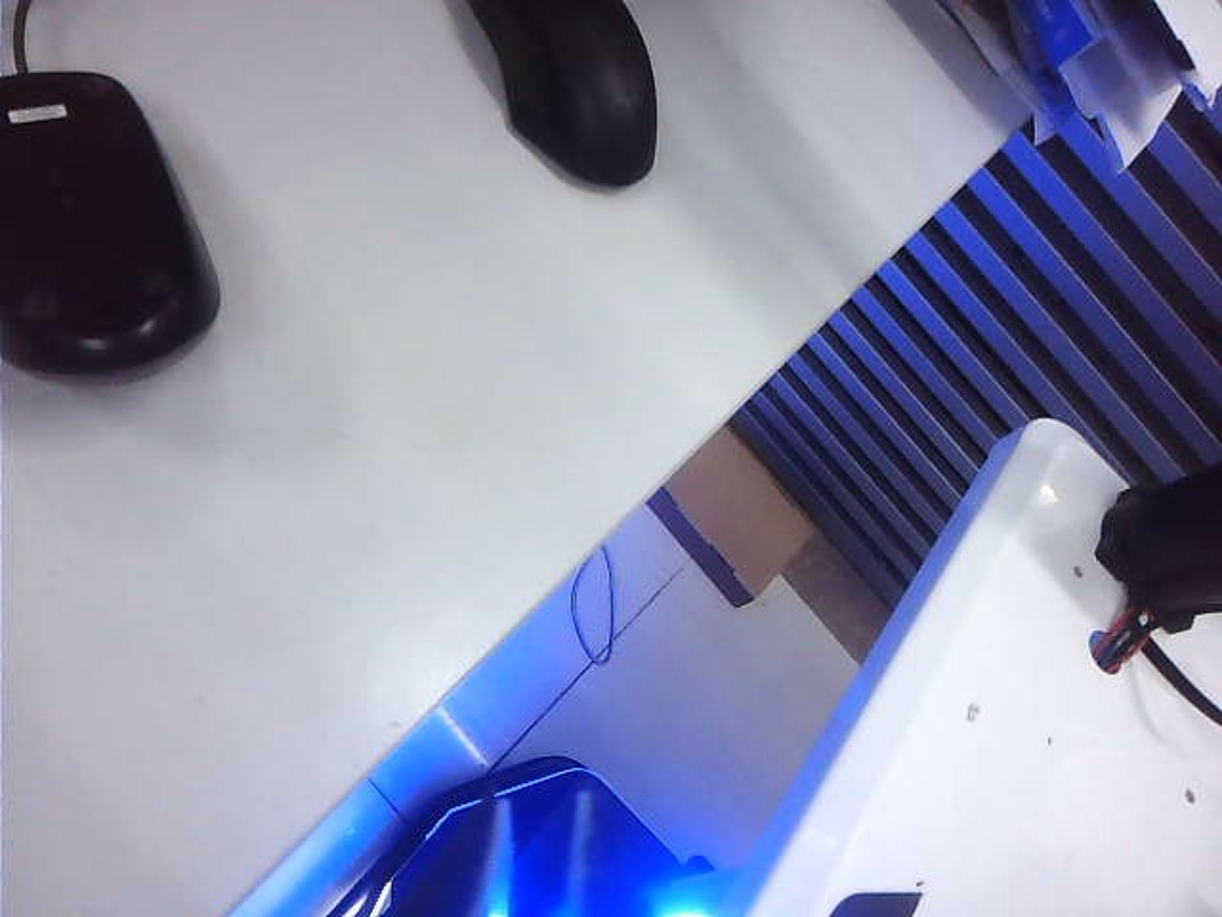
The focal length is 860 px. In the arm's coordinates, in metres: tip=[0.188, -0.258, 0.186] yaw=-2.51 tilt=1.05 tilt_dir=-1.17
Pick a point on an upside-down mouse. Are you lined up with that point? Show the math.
Upside-down mouse: pixel (86, 218)
Going straight down, the gripper lands at: (342, 878)
Offset right in the picture: about -0.097 m
Offset up in the picture: about 0.148 m
Picture right, in the arm's axes = (cos(yaw), sin(yaw)) = (cos(-2.51), sin(-2.51)) = (-0.807, -0.590)
Picture up, in the arm's axes = (-sin(yaw), cos(yaw)) = (0.590, -0.807)
Move = offset right * picture right + offset up * picture up = -0.097 * (-0.807, -0.590) + 0.148 * (0.590, -0.807) = (0.166, -0.062) m
Target = tip + move = (0.188, -0.258) + (0.166, -0.062) = (0.354, -0.320) m
Distance to move = sqrt(0.166^2 + (-0.062)^2) = 0.177 m
Lined up (within 0.02 m)? 0.177 >= 0.02, so no
